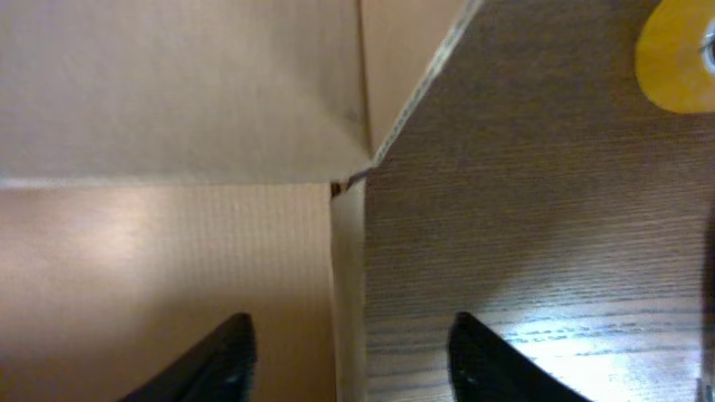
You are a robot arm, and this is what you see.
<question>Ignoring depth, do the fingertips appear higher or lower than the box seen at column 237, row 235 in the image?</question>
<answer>lower</answer>
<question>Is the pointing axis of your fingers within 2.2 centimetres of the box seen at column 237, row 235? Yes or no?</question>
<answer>no</answer>
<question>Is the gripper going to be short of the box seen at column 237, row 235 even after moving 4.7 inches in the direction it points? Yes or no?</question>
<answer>no</answer>
